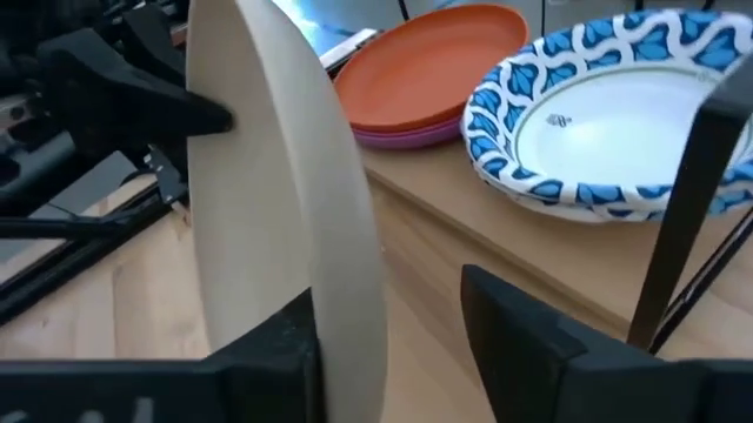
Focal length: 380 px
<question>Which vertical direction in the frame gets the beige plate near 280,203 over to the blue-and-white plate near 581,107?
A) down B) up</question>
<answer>B)</answer>
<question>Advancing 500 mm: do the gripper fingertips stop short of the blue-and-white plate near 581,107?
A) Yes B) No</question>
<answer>B)</answer>
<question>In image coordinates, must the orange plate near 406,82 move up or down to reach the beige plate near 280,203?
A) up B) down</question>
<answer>B)</answer>
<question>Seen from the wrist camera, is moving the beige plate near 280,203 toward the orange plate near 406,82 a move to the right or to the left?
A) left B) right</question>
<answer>B)</answer>
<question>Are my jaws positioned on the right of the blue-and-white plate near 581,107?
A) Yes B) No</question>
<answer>B)</answer>
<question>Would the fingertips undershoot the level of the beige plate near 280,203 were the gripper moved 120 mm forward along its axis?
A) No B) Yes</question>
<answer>A)</answer>
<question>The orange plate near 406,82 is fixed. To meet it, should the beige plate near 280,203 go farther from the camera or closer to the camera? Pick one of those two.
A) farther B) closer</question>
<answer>A)</answer>
